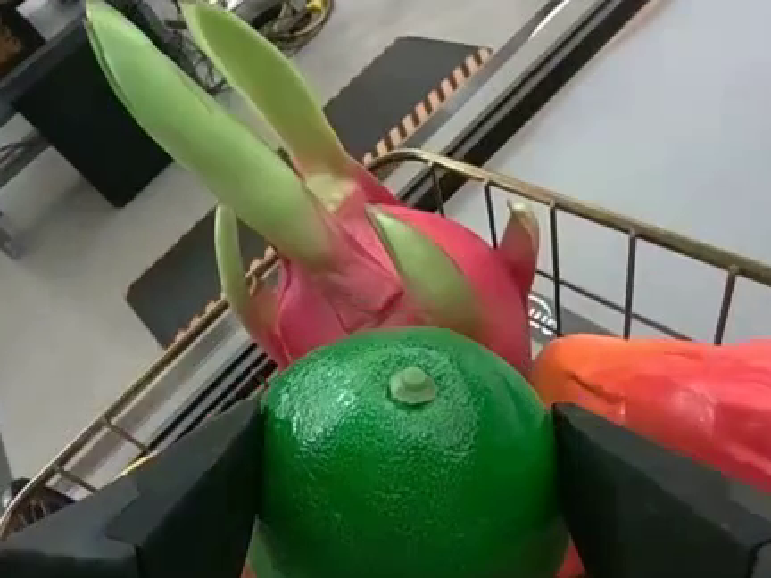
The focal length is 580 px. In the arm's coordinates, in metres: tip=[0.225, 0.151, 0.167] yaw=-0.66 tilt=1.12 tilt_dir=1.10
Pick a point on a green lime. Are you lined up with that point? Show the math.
Green lime: pixel (407, 480)
Going straight down, the gripper lands at: (408, 428)
Gap right in the image ≈ 0.003 m
Gap up in the image ≈ -0.018 m
Image right, in the arm's axes = (cos(yaw), sin(yaw)) = (cos(-0.66), sin(-0.66)) = (0.790, -0.613)
Image up, in the arm's axes = (-sin(yaw), cos(yaw)) = (0.613, 0.790)
Move = gap right · image right + gap up · image up = 0.003 · (0.790, -0.613) + (-0.018) · (0.613, 0.790) = (-0.009, -0.016) m
Goal = tip + move = (0.225, 0.151) + (-0.009, -0.016) = (0.216, 0.135) m
Length of the move = √((-0.009)² + (-0.016)²) = 0.018 m
Lined up (within 0.02 m)? 0.018 < 0.02, so yes
